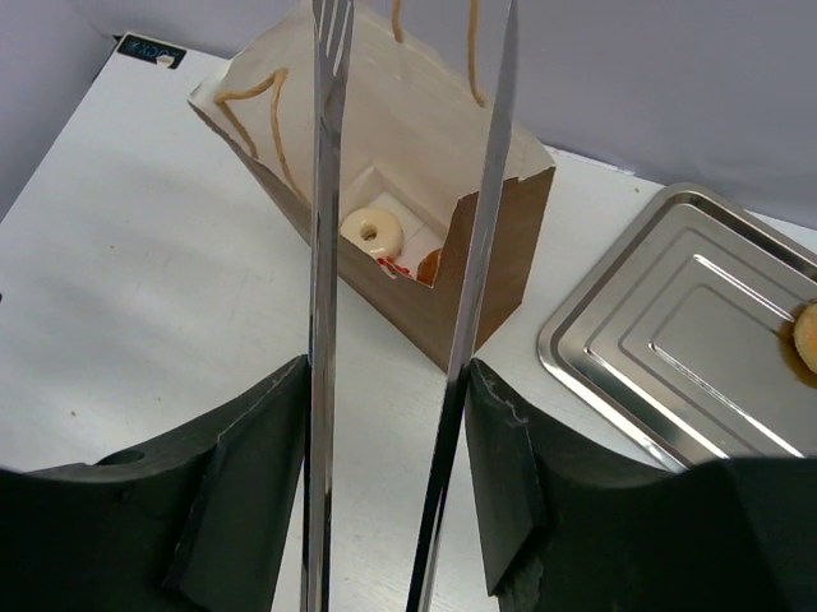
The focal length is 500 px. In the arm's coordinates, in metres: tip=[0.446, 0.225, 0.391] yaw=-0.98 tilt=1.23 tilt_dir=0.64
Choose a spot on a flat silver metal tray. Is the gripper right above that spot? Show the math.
Flat silver metal tray: at (665, 332)
Going straight down, the gripper lands at: (459, 452)
Gap right in the image ≈ 0.209 m
Gap up in the image ≈ 0.114 m
Image right, in the arm's axes = (cos(yaw), sin(yaw)) = (cos(-0.98), sin(-0.98)) = (0.557, -0.830)
Image up, in the arm's axes = (-sin(yaw), cos(yaw)) = (0.830, 0.557)
Move = gap right × image right + gap up × image up = 0.209 × (0.557, -0.830) + 0.114 × (0.830, 0.557) = (0.211, -0.110) m
Goal = tip + move = (0.446, 0.225) + (0.211, -0.110) = (0.657, 0.115) m
Length of the move = √(0.211² + (-0.110)²) = 0.238 m
Lined up (within 0.02 m)? 0.238 ≥ 0.02, so no
